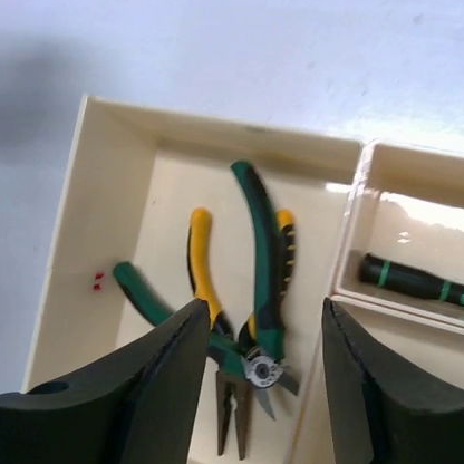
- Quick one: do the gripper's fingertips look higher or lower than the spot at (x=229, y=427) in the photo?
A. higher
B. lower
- A
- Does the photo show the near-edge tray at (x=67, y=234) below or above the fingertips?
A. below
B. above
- B
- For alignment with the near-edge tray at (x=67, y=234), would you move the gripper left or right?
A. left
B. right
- A
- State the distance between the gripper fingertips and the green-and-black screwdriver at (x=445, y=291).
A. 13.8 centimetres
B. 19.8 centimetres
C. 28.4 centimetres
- A
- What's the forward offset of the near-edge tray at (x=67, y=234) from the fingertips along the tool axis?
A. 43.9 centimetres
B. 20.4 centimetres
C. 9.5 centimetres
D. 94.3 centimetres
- C
